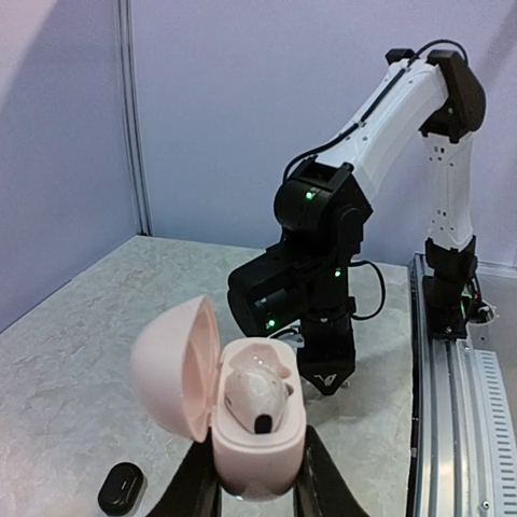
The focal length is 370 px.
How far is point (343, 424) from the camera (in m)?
0.41
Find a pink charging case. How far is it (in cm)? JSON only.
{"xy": [180, 366], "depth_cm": 6.9}
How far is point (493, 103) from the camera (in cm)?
60.8
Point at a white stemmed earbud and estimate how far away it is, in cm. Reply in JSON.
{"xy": [256, 393], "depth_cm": 7.0}
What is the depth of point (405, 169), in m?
0.74
